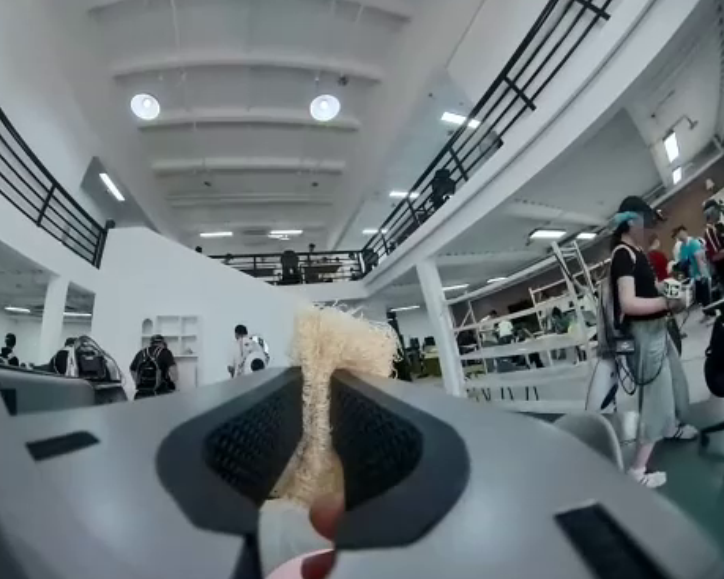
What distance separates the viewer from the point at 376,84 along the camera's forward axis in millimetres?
3981

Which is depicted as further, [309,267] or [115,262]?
[309,267]

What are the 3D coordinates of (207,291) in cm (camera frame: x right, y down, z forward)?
(-243.0, 8.9, 329.2)

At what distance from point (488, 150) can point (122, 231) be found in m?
5.94

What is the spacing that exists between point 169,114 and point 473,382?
7410 mm

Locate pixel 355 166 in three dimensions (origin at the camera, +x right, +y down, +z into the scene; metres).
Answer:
(-0.088, -3.136, 5.596)

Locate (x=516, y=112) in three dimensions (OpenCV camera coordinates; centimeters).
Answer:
(192.4, -195.7, 215.7)

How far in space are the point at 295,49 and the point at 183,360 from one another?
559.3 cm

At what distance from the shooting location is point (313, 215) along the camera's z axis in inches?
288.29

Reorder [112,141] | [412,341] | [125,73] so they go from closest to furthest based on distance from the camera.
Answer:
[125,73], [112,141], [412,341]

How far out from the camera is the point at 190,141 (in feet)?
12.32

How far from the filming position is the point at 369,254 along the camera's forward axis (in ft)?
20.30

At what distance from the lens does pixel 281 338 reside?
3.69 m

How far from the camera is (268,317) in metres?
3.68

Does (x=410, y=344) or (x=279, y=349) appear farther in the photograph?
(x=410, y=344)

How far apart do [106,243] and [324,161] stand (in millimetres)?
5314

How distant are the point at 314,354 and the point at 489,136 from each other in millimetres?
3684

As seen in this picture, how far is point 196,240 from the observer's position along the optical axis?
6118mm

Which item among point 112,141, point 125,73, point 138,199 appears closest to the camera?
point 125,73

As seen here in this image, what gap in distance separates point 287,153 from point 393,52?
3.34 meters

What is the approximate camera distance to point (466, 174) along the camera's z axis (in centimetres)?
301.1

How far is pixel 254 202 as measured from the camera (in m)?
6.13

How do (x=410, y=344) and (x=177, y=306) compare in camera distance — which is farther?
(x=410, y=344)
